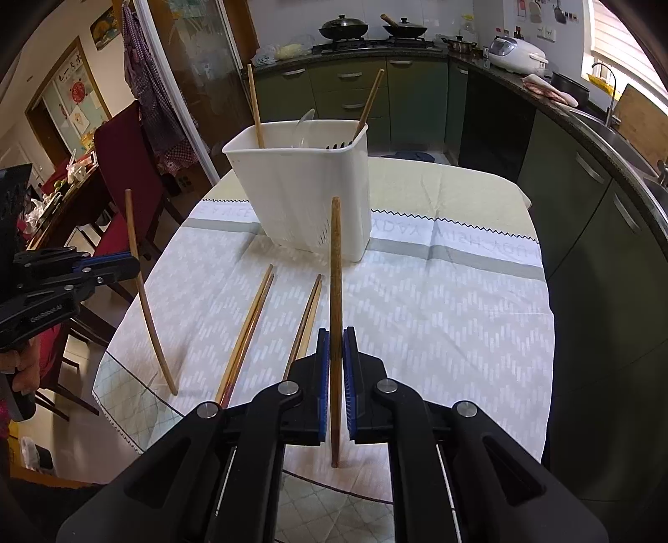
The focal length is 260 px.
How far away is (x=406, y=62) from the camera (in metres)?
1.081

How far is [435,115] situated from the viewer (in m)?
1.377

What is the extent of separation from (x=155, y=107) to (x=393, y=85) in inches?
52.36

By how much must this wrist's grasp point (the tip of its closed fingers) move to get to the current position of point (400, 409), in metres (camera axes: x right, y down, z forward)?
(0.020, 0.005, -0.059)

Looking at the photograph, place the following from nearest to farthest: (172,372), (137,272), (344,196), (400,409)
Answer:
1. (400,409)
2. (137,272)
3. (344,196)
4. (172,372)

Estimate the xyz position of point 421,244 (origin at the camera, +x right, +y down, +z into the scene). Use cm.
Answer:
(11.4, -4.0, 31.3)

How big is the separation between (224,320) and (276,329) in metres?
0.073

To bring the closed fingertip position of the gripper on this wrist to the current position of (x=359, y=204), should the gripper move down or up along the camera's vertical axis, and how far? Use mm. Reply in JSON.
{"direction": "up", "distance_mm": 105}

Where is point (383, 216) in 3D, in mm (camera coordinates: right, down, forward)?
(74, -84, 351)

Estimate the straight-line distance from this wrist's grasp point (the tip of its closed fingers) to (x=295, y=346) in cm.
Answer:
14.7

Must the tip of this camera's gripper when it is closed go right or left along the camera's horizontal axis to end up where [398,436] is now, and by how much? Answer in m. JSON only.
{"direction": "right", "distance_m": 0.017}

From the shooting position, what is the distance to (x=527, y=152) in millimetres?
670

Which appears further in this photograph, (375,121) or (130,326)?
(375,121)

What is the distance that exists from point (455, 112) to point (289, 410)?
1.728 m

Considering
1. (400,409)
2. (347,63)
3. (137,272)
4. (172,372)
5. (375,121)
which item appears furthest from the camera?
(375,121)

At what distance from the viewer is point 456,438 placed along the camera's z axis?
0.059 meters

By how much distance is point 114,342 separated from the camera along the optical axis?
0.304 meters

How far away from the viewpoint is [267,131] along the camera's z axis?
0.254 metres

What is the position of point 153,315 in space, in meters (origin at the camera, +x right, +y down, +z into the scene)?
(-0.272, 0.060, 0.322)

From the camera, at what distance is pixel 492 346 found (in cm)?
22.6

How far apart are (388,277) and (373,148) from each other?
165.1cm

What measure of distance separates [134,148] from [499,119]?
1648mm

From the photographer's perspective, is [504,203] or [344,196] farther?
[504,203]

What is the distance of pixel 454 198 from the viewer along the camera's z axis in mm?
353

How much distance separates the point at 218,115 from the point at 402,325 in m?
1.323

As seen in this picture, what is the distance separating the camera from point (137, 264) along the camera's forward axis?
0.541 feet
